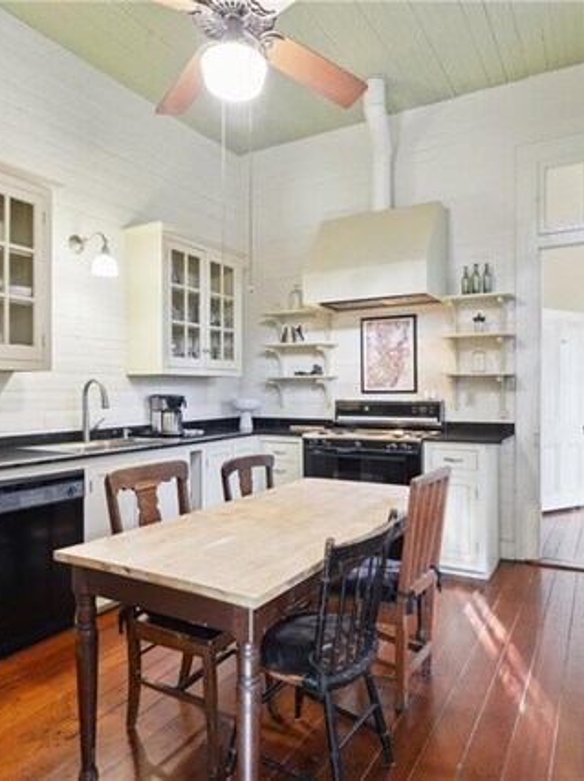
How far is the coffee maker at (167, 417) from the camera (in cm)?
428.9
